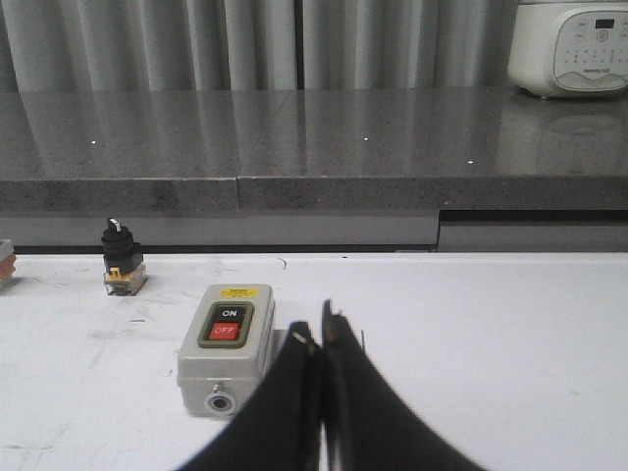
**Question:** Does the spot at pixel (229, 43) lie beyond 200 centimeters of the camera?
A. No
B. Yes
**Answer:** A

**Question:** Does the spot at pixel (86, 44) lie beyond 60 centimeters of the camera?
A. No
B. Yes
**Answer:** B

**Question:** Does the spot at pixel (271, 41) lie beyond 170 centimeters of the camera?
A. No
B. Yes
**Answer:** A

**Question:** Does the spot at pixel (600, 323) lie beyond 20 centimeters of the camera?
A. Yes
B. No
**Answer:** A

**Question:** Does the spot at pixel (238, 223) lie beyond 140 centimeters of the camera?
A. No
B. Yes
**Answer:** A

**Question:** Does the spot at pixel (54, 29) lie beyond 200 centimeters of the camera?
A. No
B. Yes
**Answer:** A

